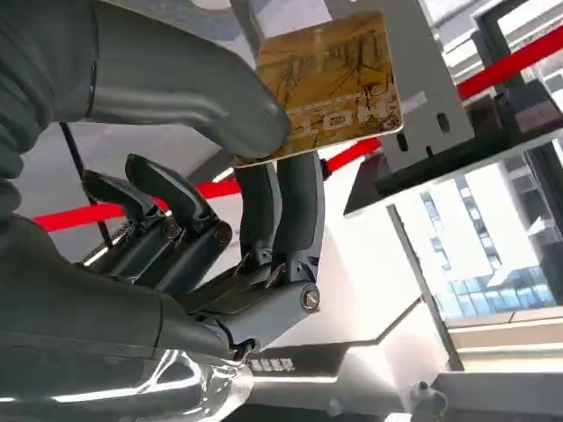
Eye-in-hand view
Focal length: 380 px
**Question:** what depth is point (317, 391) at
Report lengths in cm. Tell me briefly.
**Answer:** Point (317, 391) appears at a camera distance of 365.5 centimeters.

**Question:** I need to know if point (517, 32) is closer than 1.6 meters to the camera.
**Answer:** no

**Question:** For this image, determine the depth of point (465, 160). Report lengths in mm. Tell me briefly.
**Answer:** Looking through the camera, point (465, 160) is about 845 millimeters away.

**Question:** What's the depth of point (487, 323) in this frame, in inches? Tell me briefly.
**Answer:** The distance from the camera to point (487, 323) is 149.2 inches.

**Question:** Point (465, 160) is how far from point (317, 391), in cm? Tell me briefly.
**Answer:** In the real scene, point (317, 391) and point (465, 160) are separated by 337.3 centimeters, point to point.

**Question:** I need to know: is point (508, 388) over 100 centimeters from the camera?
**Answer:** yes

